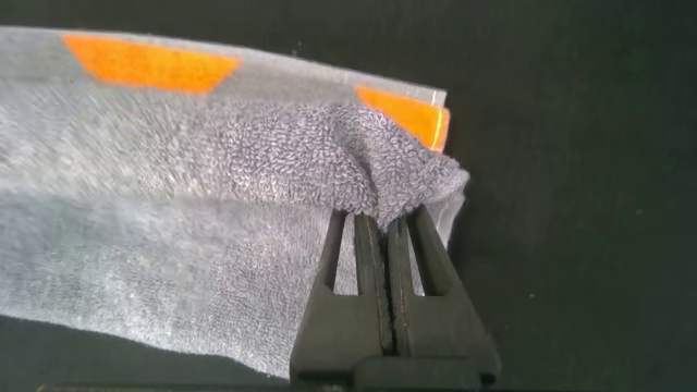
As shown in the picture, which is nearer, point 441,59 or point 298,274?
point 298,274

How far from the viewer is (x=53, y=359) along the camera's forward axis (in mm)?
206

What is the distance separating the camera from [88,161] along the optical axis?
6.31 inches

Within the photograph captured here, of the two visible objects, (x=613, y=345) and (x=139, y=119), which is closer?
(x=139, y=119)

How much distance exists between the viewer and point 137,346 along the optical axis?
0.618 ft

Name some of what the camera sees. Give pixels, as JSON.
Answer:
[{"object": "orange-and-white band", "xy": [153, 63]}]

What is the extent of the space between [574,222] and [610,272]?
33 mm

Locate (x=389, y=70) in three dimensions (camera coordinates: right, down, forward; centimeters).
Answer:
(2.3, -6.9, 18.7)

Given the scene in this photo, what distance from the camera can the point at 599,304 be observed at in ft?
0.606

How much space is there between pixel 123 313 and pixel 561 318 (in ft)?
0.736

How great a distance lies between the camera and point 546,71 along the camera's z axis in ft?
0.597

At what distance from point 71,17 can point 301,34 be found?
0.132 metres

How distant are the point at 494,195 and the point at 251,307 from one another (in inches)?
5.35

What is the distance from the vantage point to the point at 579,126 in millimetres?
182

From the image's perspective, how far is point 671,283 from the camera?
0.182 metres

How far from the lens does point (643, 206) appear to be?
181 mm

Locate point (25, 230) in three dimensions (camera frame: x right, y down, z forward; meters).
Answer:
(-0.157, 0.015, 0.171)
